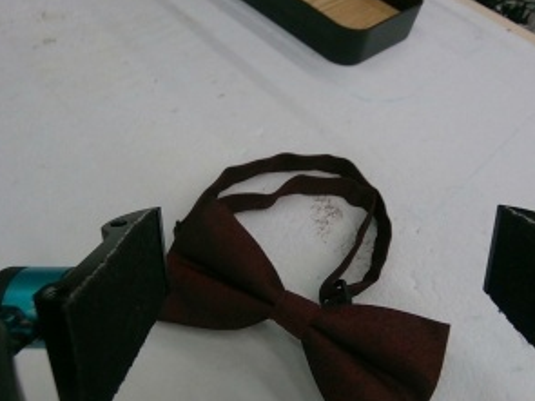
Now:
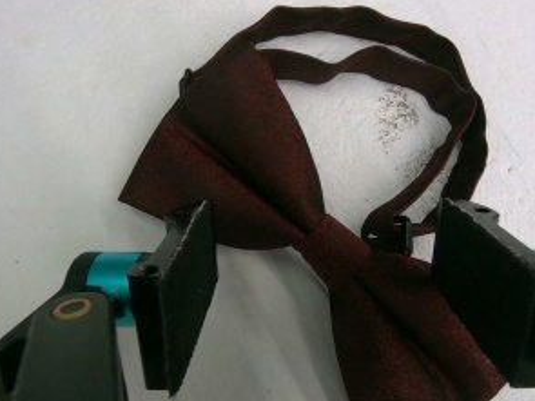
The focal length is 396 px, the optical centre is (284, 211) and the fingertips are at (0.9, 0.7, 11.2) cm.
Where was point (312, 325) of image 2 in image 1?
[299, 374]
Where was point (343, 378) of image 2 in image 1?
out of view
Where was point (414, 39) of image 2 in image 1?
[324, 163]
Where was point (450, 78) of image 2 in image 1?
[354, 182]
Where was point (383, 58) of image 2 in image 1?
[305, 181]
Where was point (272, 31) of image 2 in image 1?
[228, 182]
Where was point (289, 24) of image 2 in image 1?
[238, 175]
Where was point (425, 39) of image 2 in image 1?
[330, 161]
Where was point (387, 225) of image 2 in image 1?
[333, 290]
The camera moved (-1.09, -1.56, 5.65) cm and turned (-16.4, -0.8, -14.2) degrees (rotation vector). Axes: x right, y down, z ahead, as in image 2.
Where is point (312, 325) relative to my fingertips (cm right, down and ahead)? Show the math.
Match in image 1: (299, 374)
Lens distortion: small
With the camera's turn undone = (299, 374) rotated by (16.4, 0.8, 14.2) degrees = (279, 253)
Shift in y = 253 − 325 = -72 px
Pixels from centre = 253 − 211 = 42 px
Depth = (focal length × move down − pixels from centre × move ahead) / shift = (396 × (-1.56) − 42 × 5.65) / (-72) = (-617.76 − 237.3) / (-72) = -855.06 / (-72) = 11.9 cm
Right of the camera = (x − centre x) × depth / focal length = (312 − 284) × 11.9 / 396 = 0.8 cm
Down from the camera = (y − centre y) × depth / focal length = (325 − 211) × 11.9 / 396 = 3.4 cm
From the fingertips = (right, down, depth) − fingertips = (0.8, 3.4, 11.9) − (0.9, 0.7, 11.2) = (-0.1, 2.7, 0.7) cm
Would the fingertips close on that exact spot? no
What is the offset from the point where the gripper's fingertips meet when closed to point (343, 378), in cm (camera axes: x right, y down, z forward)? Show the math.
Match in image 1: out of view, so can't triangulate
Depth ≈ 11.7 cm
Right of the camera = (x − centre x) × depth / focal length = (343 − 284) × 11.7 / 396 = 1.7 cm
Down from the camera = (y − centre y) × depth / focal length = (378 − 211) × 11.7 / 396 = 4.9 cm
From the fingertips = (right, down, depth) − fingertips = (1.7, 4.9, 11.7) − (0.9, 0.7, 11.2) = (0.8, 4.2, 0.5) cm
Would the fingertips close on that exact spot? no
